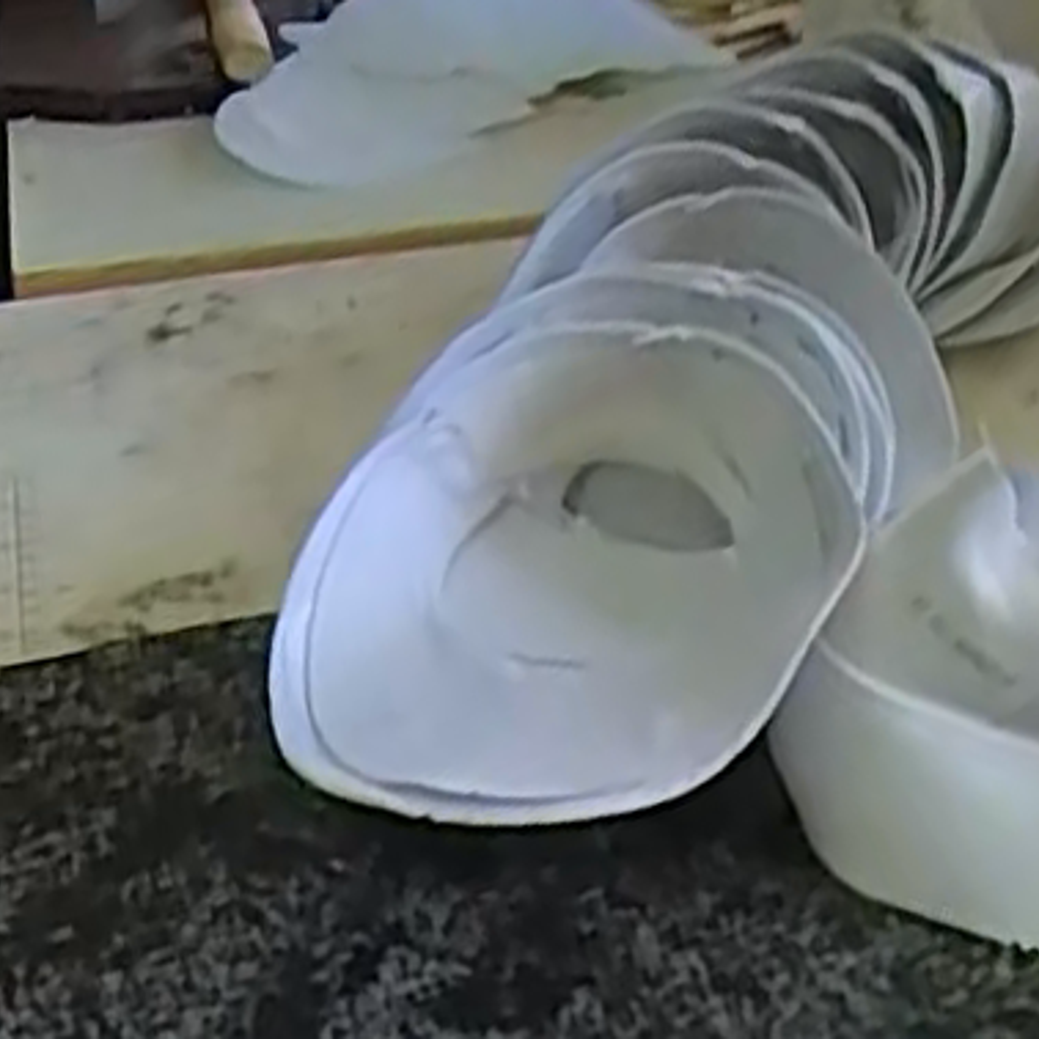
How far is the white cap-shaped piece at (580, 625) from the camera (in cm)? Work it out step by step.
Opposite edges: (288, 580), (851, 577)
Physical size ≈ 13.3 cm
Size in pixels = √((851 - 288)² + (580 - 577)²) = 563 px
Focal length ≈ 1710 px
Distance from the camera = focal length · physical size / size in pixels = 1710 · 13.3 / 563 = 40.4 cm
